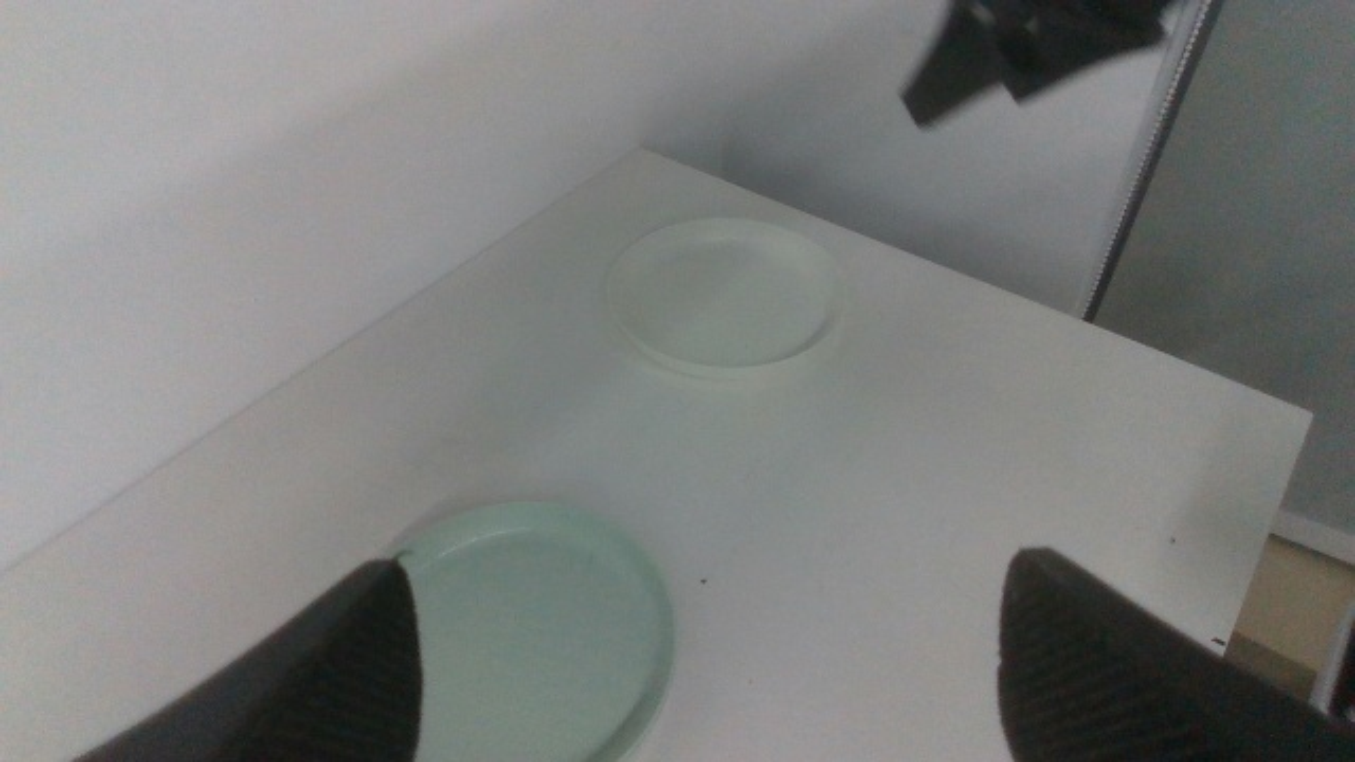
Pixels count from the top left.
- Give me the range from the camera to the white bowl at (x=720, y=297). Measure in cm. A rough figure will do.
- Approximately 78 cm.
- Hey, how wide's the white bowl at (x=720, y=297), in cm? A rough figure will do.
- Around 19 cm across.
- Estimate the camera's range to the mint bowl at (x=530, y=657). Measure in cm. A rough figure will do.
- Close to 57 cm.
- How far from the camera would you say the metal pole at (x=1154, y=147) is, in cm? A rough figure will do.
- Around 80 cm.
